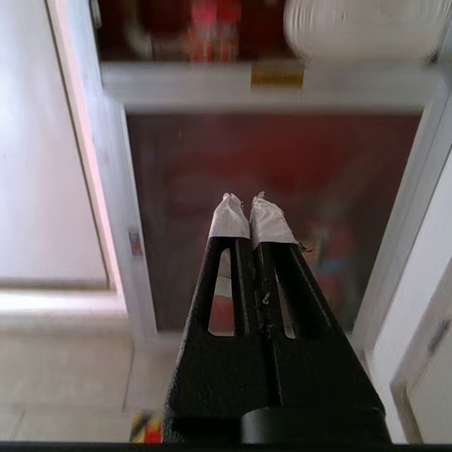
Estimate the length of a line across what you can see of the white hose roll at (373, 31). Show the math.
Physical size ≈ 26.3 cm
Endpoints: (285, 31), (444, 31)
Apparent size = 444 - 285 = 159 px
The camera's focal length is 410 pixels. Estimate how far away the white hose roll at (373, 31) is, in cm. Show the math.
Depth = focal length * physical size / apparent size = 410 * 26.3 / 159 = 67.8 cm
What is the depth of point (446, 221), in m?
0.79
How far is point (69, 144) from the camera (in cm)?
103.2
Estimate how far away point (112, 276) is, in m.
1.30
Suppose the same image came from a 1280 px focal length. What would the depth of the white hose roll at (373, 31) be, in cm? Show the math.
Depth = focal length * physical size / apparent size = 1280 * 26.3 / 159 = 211.7 cm
